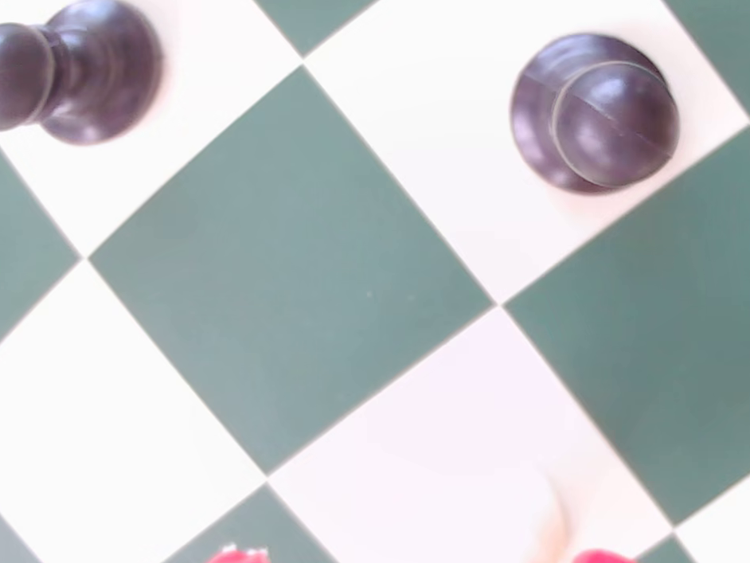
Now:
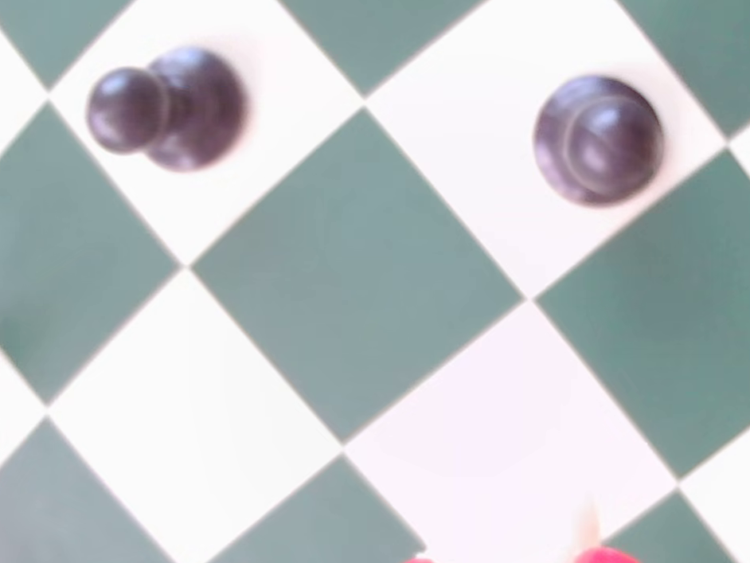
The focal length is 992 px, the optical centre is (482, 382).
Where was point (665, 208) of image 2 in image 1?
[671, 198]
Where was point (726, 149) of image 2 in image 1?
[749, 129]
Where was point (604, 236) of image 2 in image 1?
[594, 230]
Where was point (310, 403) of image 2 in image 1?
[230, 425]
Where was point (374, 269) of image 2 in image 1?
[308, 265]
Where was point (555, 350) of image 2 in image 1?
[529, 369]
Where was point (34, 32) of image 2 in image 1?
out of view
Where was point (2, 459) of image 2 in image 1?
out of view
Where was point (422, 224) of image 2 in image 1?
[368, 210]
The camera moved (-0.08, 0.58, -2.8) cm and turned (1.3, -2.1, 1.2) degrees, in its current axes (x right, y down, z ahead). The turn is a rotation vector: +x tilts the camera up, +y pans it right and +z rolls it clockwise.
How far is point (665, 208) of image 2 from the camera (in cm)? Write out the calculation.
Match in image 1: (671, 198)
Lens distortion: small
Corrected for the turn = (671, 198) rotated by (-1.3, 2.1, -1.2) degrees = (704, 216)
Disparity in x = 704 − 665 = 39 px
Pixels from centre = 704 − 482 = 222 px
Depth = (focal length × move right − pixels from centre × move ahead) / disparity = (992 × (-0.08) − 222 × (-2.8)) / 39 = (-79.36 − (-621.6)) / 39 = 542.24 / 39 = 13.9 cm
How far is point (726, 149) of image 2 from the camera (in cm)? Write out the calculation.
Match in image 1: (749, 129)
Lens distortion: too large to triangulate
Estimated depth ≈ 13.7 cm
